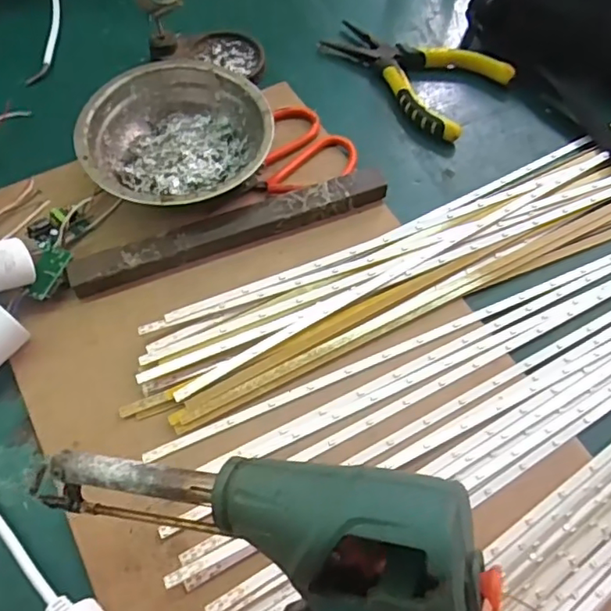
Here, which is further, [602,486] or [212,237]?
[212,237]

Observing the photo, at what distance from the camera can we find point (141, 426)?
0.320 meters

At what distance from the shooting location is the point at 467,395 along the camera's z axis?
334 mm

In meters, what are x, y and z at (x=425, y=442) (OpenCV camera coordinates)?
(0.067, 0.077, 0.317)

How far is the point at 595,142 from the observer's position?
0.423 metres

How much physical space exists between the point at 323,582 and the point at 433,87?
0.389 metres

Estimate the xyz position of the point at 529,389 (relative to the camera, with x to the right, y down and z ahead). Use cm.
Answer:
(13.2, 5.0, 33.4)

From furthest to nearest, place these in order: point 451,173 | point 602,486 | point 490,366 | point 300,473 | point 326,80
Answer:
point 326,80 > point 451,173 > point 490,366 > point 602,486 > point 300,473

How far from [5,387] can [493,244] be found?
0.319 m

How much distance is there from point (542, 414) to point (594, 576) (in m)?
0.085

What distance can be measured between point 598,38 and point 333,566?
0.456 metres

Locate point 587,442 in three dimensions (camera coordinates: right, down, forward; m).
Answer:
(0.161, 0.078, 0.323)

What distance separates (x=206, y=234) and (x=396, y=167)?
153 mm

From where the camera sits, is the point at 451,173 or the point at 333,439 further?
the point at 451,173

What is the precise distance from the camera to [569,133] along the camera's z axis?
43.5cm

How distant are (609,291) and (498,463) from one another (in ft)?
0.468

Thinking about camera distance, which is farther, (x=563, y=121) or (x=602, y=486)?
(x=563, y=121)

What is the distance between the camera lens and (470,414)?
32.5 cm

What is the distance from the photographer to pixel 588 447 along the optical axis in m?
0.322

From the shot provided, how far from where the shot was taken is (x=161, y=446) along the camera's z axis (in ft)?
1.028

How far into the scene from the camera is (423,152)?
1.392ft

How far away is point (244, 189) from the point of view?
39.8 centimetres

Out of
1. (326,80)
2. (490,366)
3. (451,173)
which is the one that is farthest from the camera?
(326,80)
